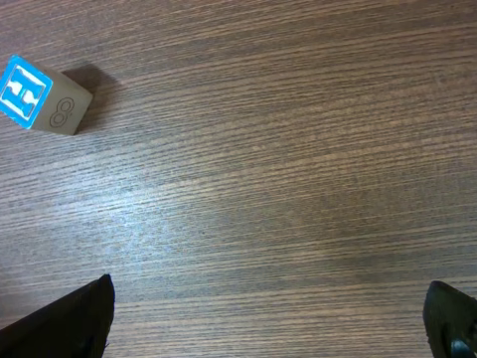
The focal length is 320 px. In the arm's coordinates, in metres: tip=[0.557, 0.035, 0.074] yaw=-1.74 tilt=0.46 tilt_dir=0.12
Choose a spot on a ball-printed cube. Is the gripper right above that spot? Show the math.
Ball-printed cube: pixel (39, 97)
Spot straight below the gripper: (291, 243)
Offset right in the image ≈ -0.135 m
Offset up in the image ≈ 0.079 m
Image right, in the arm's axes = (cos(yaw), sin(yaw)) = (cos(-1.74), sin(-1.74)) = (-0.168, -0.986)
Image up, in the arm's axes = (-sin(yaw), cos(yaw)) = (0.986, -0.168)
Move = offset right * image right + offset up * image up = -0.135 * (-0.168, -0.986) + 0.079 * (0.986, -0.168) = (0.101, 0.120) m
Goal = tip + move = (0.557, 0.035) + (0.101, 0.120) = (0.658, 0.155) m
Length of the move = sqrt(0.101^2 + 0.120^2) = 0.157 m
Lined up (within 0.02 m)? 0.157 >= 0.02, so no
